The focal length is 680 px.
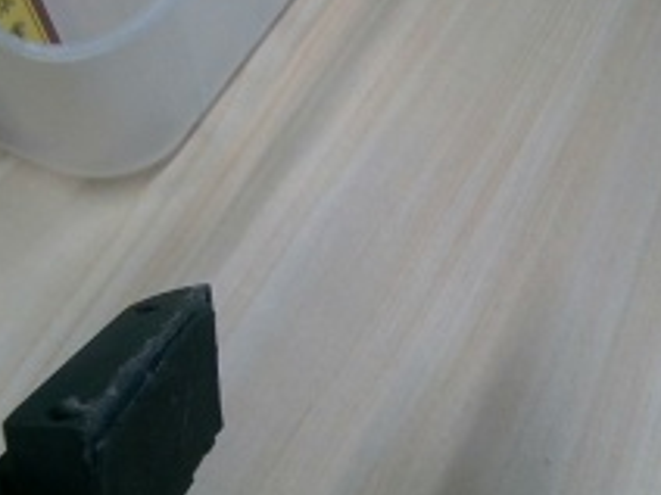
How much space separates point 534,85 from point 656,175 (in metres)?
0.046

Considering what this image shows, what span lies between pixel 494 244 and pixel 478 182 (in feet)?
0.066

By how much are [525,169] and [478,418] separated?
0.243 feet

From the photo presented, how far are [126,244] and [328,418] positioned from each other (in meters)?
0.068

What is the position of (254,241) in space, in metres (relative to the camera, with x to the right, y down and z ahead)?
(-0.019, -0.001, 0.175)

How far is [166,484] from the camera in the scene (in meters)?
0.078

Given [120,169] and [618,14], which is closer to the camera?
[120,169]

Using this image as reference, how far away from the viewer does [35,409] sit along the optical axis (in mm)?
66

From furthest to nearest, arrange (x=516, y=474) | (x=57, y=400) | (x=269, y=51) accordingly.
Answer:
(x=269, y=51) > (x=516, y=474) > (x=57, y=400)

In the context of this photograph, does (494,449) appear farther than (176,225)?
No

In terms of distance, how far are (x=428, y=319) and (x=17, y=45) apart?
10.2cm

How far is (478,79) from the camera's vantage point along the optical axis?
0.204 meters

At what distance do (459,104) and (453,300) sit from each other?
6.5 centimetres

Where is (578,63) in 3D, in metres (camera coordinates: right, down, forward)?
(0.078, -0.058, 0.207)

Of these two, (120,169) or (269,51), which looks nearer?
(120,169)

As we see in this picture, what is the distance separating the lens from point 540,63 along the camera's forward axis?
0.207 meters

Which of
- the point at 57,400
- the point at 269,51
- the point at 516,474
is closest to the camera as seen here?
the point at 57,400

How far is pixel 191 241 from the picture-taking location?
175 mm

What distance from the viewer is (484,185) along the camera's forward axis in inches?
7.20

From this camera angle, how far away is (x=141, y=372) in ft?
0.237

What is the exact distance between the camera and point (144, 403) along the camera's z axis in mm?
72

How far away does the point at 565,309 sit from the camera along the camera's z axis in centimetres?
16.3

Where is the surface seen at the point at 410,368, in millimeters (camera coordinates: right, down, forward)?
(19, 28, 156)
